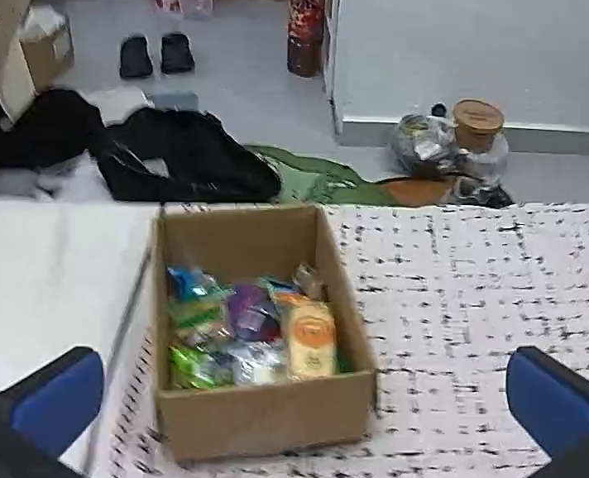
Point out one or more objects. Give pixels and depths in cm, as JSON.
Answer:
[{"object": "cardboard box", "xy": [261, 411], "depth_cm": 41.3}, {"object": "checked cloth", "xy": [562, 281], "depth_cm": 61.0}]

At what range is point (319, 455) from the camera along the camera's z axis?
0.465 m

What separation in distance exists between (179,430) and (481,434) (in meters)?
0.244

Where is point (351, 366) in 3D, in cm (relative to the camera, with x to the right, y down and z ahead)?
(4.4, 9.8, 46.1)

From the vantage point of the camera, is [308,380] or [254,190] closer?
[308,380]

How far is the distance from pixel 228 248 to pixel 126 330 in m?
0.125

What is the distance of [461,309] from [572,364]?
4.91 inches

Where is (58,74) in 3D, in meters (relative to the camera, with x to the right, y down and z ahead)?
(-0.832, -0.570, 1.989)

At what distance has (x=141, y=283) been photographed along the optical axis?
0.609 metres

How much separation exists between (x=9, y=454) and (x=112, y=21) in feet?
8.656

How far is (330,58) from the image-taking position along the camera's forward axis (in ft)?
5.898

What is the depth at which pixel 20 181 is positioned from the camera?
1.345 meters

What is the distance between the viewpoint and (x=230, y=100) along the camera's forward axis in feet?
6.187

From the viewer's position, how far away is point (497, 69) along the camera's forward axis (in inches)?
62.23

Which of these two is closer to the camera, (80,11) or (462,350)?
(462,350)

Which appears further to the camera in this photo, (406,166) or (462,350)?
(406,166)

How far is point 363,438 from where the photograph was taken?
477mm

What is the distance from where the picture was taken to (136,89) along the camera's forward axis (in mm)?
1886
